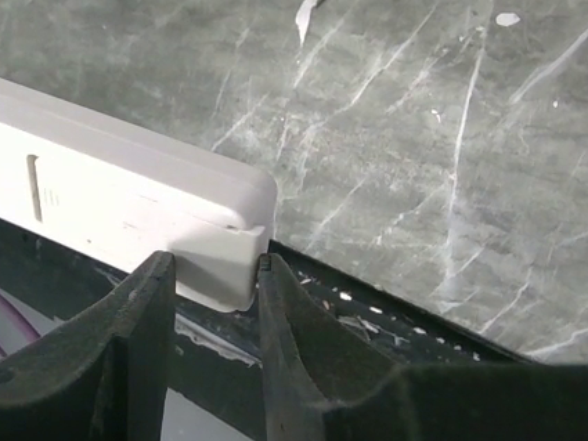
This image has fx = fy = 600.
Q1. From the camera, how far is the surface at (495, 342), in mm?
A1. 282 mm, roughly.

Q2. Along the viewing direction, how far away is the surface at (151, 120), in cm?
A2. The camera is 33.5 cm from the surface at (151, 120).

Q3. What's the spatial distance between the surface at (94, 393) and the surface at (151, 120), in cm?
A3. I'd say 28.3 cm.

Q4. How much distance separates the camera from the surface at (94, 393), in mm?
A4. The depth is 69 mm.

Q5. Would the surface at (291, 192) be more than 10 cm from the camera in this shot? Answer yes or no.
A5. Yes

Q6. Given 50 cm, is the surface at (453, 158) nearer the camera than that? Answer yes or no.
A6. Yes

